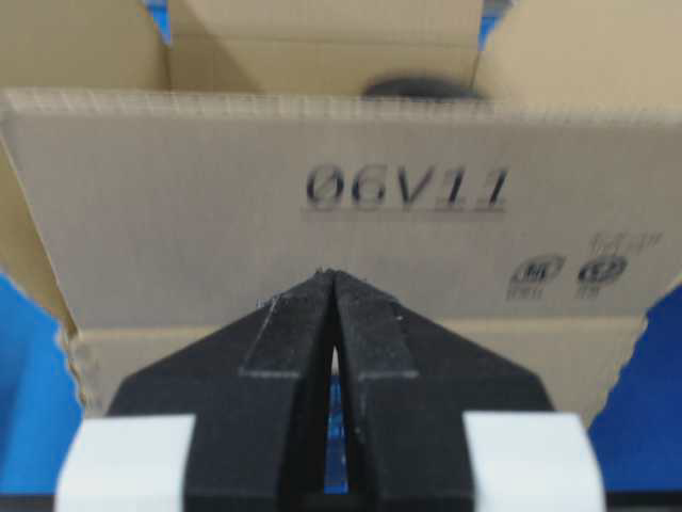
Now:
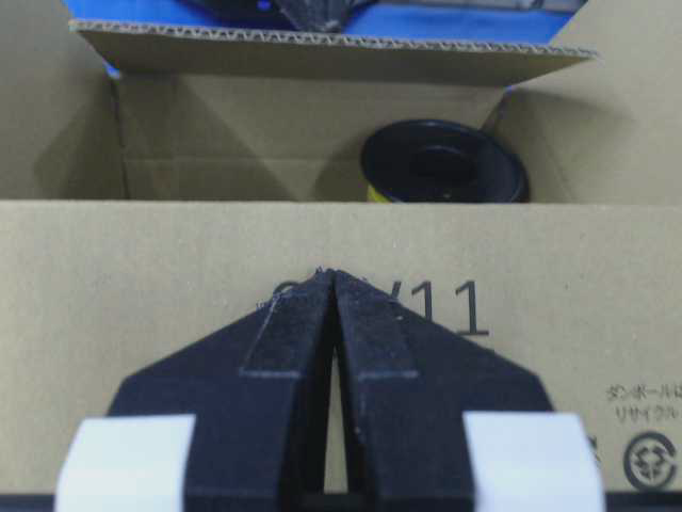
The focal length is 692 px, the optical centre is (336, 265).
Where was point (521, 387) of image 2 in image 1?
on the gripper
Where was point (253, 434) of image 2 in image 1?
on the gripper
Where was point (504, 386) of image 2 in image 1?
on the gripper
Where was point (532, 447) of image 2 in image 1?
on the gripper
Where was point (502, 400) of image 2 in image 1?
on the gripper
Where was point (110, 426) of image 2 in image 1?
on the gripper
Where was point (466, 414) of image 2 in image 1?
on the gripper
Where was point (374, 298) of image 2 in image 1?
on the gripper
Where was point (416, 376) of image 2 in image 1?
on the gripper
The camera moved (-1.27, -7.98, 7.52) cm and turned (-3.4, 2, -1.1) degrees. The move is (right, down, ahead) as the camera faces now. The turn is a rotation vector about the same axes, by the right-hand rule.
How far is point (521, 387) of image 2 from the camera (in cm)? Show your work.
In image 1: it moves with the camera, so can't triangulate
Estimated depth ≈ 8.9 cm
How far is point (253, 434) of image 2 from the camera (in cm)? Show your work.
In image 1: it moves with the camera, so can't triangulate
Estimated depth ≈ 7.9 cm
